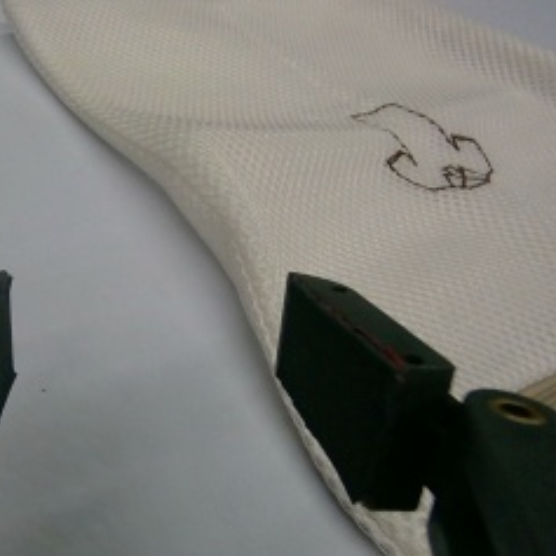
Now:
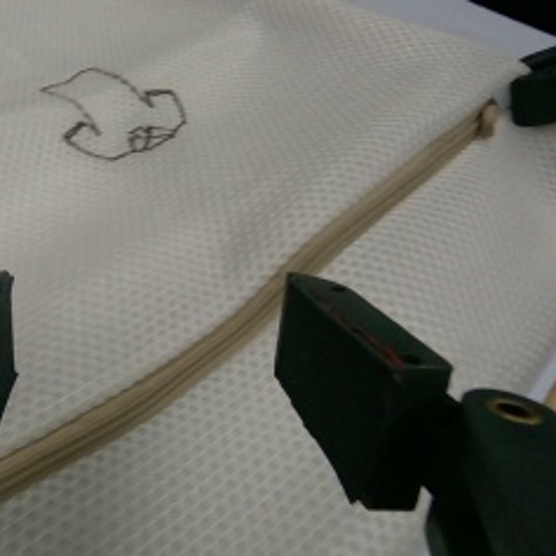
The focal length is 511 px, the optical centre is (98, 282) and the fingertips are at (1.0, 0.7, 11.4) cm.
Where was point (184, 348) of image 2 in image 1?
[555, 370]
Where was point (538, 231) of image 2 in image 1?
out of view
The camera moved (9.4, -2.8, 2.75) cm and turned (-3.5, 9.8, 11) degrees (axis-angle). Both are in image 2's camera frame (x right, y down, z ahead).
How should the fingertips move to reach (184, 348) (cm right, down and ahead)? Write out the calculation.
Same point in image 1: (555, 370)
Lens distortion: small
Without the rotation = (555, 370) rotated by (3.5, -9.8, -11) degrees = (421, 260)
Parallax in x = 421 - 184 = 237 px
Pixels from centre = 421 - 98 = 323 px
Depth = (focal length * move right - pixels from centre * move ahead) / parallax = (511 * 9.4 - 323 * 2.75) / 237 = (4803.4 - 888.25) / 237 = 3915.15 / 237 = 16.5 cm
Right of the camera = (x - centre x) * depth / focal length = (184 - 98) * 16.5 / 511 = 2.8 cm
Down from the camera = (y - centre y) * depth / focal length = (348 - 282) * 16.5 / 511 = 2.1 cm
Offset = (right, down, depth) - fingertips = (2.8, 2.1, 16.5) - (1.0, 0.7, 11.4) = (1.8, 1.4, 5.1) cm
Is that point where the fingertips would close? no
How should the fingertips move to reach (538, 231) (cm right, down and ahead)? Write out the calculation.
Same point in image 1: out of view, so can't triangulate
Depth ≈ 21.6 cm
Right of the camera ≈ 18.8 cm
Down from the camera ≈ -2.2 cm
Offset = (right, down, depth) - fingertips = (18.8, -2.2, 21.6) - (1.0, 0.7, 11.4) = (17.8, -2.9, 10.2) cm
Is that point where the fingertips would close? no
